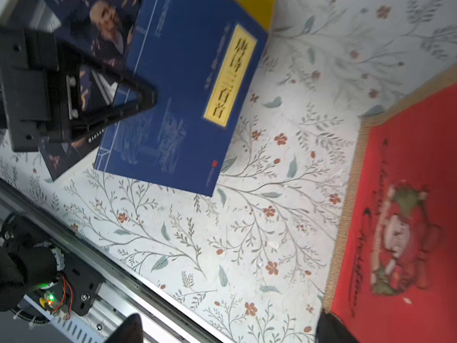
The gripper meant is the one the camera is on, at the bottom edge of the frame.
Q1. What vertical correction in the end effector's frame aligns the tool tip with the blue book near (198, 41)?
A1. You'd move 97 millimetres up.

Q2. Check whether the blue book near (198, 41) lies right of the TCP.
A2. Nope

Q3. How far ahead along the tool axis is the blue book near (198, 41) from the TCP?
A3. Looks like 207 millimetres.

